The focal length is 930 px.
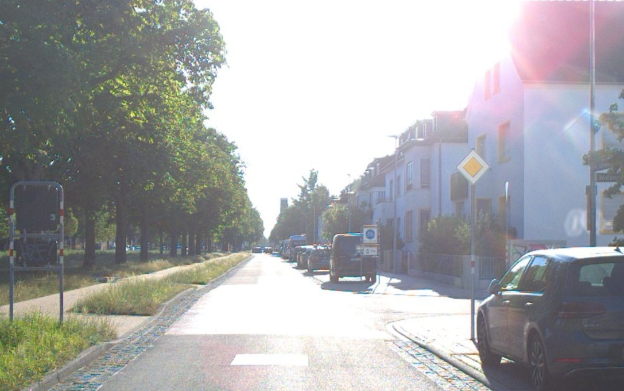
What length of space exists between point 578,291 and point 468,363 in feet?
10.3

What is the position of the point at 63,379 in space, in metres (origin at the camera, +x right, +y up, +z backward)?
(-2.77, -1.95, -10.19)

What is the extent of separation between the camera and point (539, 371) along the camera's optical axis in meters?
9.57

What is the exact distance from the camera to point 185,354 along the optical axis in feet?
41.6

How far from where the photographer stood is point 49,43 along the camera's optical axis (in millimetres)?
20705

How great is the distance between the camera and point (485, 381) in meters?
10.5

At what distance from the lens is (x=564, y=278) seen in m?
9.29

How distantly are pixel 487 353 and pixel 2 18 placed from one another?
12.9m

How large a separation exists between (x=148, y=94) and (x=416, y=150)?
26.9m

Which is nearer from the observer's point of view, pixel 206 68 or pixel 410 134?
pixel 206 68

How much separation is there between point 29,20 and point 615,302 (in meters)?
14.6

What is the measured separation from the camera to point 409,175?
5913cm

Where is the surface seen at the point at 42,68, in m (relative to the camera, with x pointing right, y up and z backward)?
(-5.93, 2.65, -20.40)

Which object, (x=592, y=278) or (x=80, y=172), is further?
(x=80, y=172)

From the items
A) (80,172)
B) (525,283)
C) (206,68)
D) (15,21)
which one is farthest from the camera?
(80,172)

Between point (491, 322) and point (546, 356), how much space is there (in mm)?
2586

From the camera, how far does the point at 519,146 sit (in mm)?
36975

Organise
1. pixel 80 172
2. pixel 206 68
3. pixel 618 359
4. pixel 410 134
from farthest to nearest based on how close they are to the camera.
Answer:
1. pixel 410 134
2. pixel 80 172
3. pixel 206 68
4. pixel 618 359

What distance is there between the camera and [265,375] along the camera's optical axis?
33.9 feet

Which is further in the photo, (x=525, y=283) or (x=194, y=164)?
(x=194, y=164)

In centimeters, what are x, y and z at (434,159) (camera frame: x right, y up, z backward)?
(732, 202, -5600)

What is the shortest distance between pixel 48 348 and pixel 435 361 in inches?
200

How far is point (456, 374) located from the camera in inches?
435
